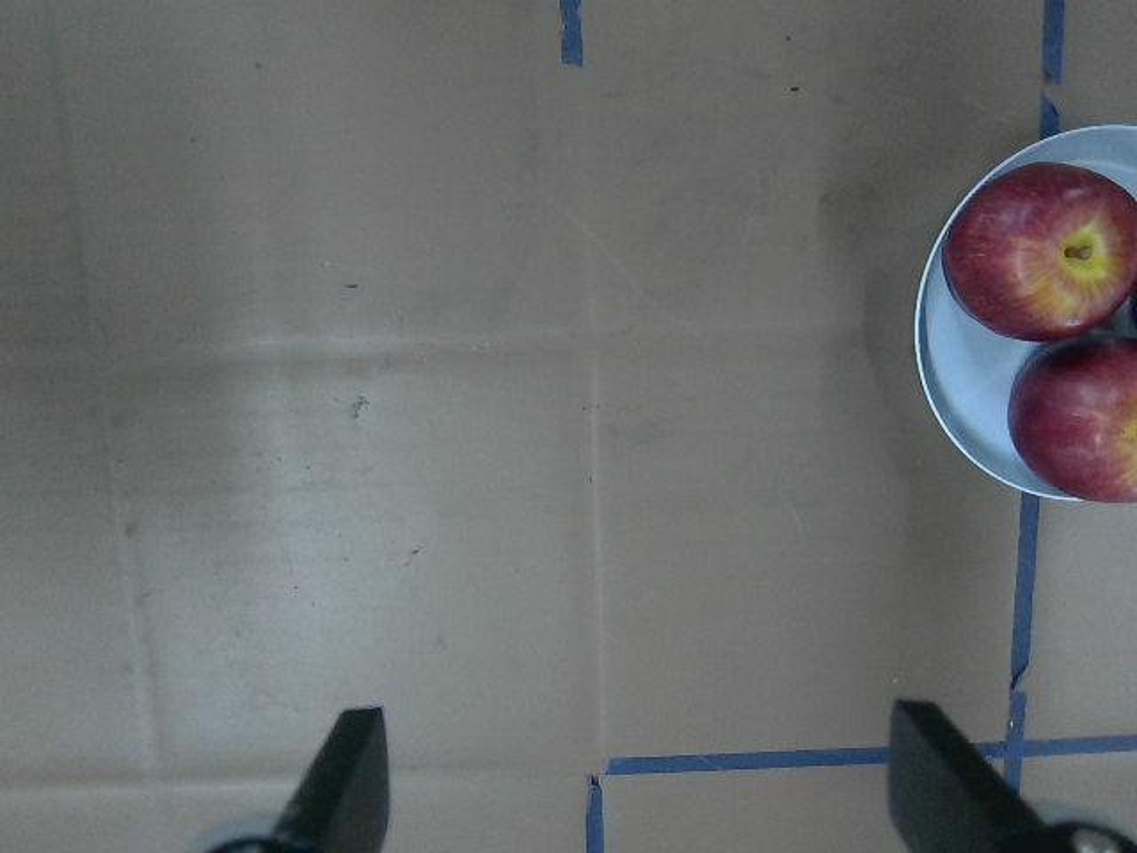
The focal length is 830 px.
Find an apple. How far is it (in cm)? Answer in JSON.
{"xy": [1040, 247], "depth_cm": 34.9}
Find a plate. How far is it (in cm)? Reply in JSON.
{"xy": [969, 365], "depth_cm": 42.0}
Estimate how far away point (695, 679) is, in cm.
45.5
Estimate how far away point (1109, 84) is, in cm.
40.4
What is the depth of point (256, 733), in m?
0.456
